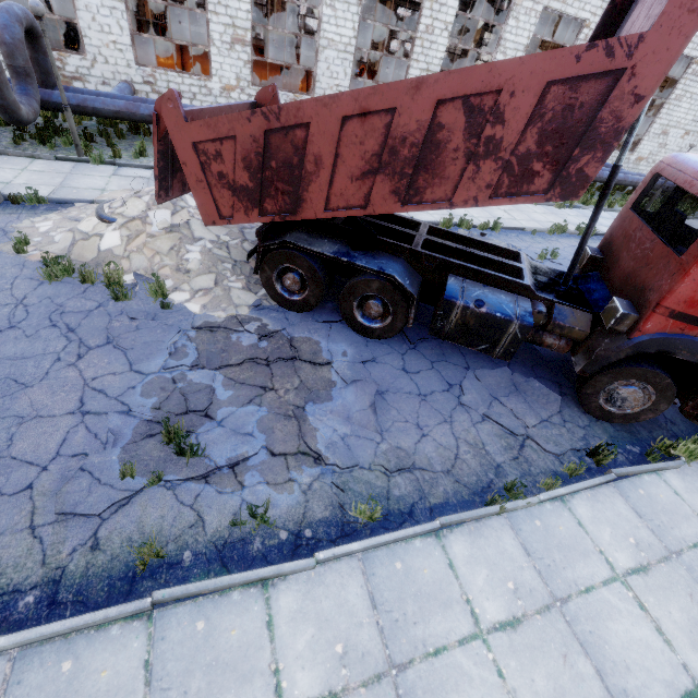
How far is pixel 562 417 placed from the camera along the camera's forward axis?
19.7ft

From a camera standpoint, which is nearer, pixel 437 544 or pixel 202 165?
pixel 437 544

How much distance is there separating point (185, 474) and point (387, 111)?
4.94 m

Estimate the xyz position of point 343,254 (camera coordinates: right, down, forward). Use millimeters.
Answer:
(-100, -1566, 5793)

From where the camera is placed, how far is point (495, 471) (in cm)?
494

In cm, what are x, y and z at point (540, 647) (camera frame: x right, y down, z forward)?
(192, 299, 350)

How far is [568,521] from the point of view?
4.57 m

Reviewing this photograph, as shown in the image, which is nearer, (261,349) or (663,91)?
(261,349)

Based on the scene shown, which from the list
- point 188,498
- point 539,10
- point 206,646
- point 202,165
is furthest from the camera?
point 539,10

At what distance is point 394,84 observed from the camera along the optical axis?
13.1ft

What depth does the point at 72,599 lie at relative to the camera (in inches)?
123

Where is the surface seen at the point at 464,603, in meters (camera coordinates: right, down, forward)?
(1.21, 2.67, 3.66)

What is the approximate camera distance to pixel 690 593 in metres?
4.14

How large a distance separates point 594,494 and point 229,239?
7.96 meters

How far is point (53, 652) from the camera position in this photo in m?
2.87

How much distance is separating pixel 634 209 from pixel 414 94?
5122 millimetres

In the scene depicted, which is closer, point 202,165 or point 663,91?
point 202,165

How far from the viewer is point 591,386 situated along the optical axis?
5.71 metres

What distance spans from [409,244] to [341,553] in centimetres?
487

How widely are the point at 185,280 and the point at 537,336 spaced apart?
643 centimetres

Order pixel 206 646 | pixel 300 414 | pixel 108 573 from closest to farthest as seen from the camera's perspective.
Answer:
1. pixel 206 646
2. pixel 108 573
3. pixel 300 414

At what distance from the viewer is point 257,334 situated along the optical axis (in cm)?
604

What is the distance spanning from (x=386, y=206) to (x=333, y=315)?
8.38 feet
